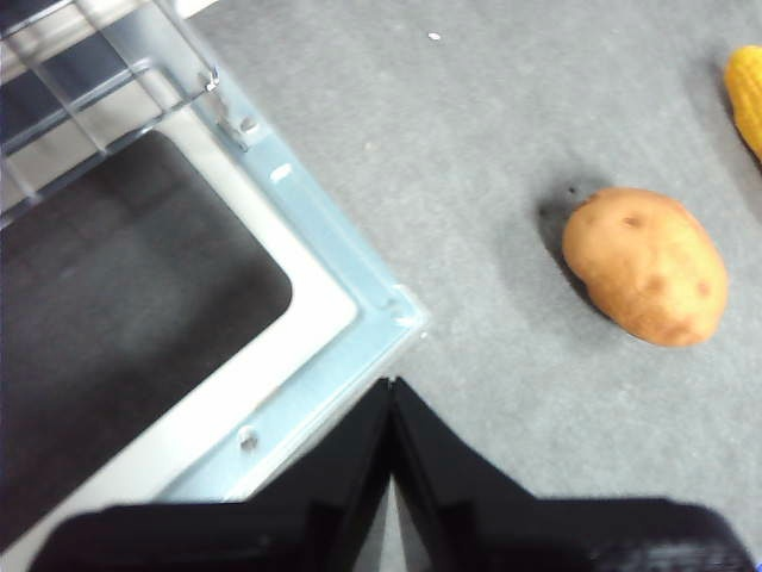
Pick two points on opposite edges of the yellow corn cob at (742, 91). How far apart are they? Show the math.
Actual size ~ 5.7 cm
Endpoints: (742, 47), (742, 137)
Size in pixels = 137 - 47 = 90 px
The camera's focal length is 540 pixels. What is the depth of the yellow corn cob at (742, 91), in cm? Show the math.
Distance from the camera = focal length * actual size / size in pixels = 540 * 5.7 / 90 = 34.2 cm
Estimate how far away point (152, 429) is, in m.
0.196
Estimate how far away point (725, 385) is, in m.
0.339
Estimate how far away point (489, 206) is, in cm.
29.7
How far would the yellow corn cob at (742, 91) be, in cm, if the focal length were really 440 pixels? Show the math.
Distance from the camera = focal length * actual size / size in pixels = 440 * 5.7 / 90 = 27.9 cm
